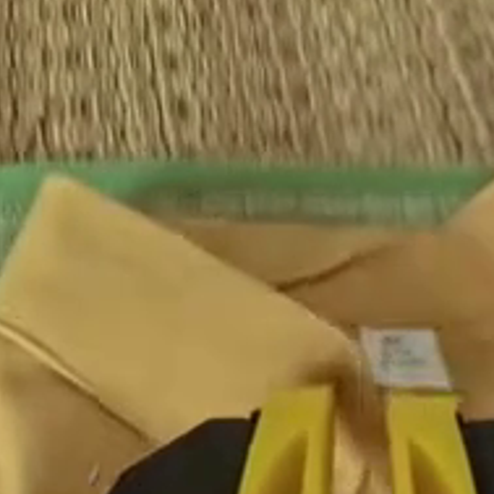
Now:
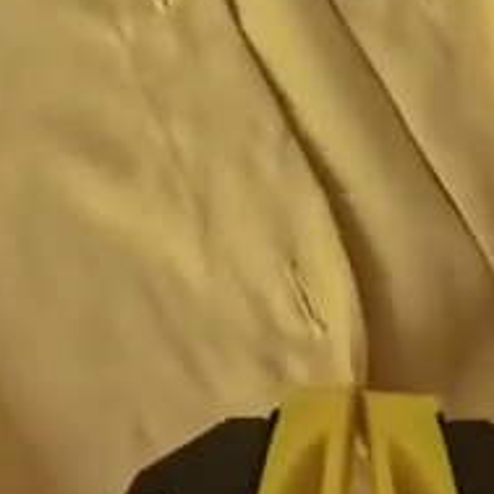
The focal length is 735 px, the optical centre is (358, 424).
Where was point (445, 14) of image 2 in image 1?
out of view
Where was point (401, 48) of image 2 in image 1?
out of view
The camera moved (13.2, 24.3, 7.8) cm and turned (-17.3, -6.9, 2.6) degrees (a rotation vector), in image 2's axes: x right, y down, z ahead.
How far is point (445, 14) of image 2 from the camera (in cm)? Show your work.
Match in image 1: out of view, so can't triangulate
Depth ≈ 16.5 cm
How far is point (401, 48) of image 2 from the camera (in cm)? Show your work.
Match in image 1: out of view, so can't triangulate
Depth ≈ 16.1 cm
